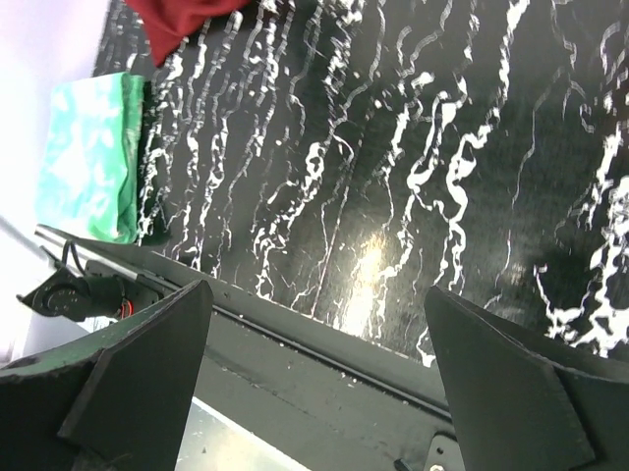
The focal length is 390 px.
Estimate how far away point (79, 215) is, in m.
0.64
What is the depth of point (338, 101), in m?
0.46
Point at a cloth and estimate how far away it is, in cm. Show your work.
Location: (85, 198)
Endpoints: (85, 237), (92, 77)
Span in the image = √((92 − 85)² + (237 − 77)²) = 160 px
Physical span ≈ 27.5 cm
Distance from the camera = focal length × physical span ÷ span in the image = 390 × 27.5 ÷ 160 = 67.0 cm
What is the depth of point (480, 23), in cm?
38.5
